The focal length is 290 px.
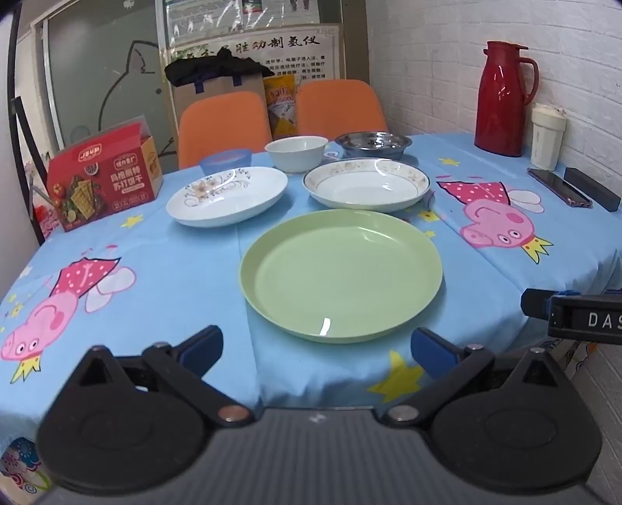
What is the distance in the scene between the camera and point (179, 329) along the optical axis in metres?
0.219

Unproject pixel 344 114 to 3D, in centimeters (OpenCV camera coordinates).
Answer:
(9.2, -56.3, 103.3)

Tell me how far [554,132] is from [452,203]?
39.4 cm

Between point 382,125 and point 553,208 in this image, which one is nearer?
point 553,208

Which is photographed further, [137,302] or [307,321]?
[137,302]

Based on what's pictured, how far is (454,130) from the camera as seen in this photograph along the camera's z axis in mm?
865

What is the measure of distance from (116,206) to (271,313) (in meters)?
0.432

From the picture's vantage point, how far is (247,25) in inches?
42.04

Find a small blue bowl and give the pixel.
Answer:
[225,159]

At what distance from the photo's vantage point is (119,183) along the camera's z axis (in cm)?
42.4

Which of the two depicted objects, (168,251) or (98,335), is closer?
(98,335)

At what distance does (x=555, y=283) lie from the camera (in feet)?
0.735

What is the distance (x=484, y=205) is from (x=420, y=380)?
28.5cm

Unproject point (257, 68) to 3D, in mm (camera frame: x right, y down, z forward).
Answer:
(-286, -856, 1076)

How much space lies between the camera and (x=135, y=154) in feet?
1.348

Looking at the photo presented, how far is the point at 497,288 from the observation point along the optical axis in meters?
0.232

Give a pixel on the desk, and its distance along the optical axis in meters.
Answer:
[186, 280], 0.272 meters

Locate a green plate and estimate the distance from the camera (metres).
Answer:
[341,275], 0.264 metres

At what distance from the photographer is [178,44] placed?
1023 millimetres

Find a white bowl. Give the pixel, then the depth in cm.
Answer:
(297,153), 45.5 cm

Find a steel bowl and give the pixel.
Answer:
[373, 144]

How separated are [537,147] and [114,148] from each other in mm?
873

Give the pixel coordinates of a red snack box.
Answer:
(103,179)
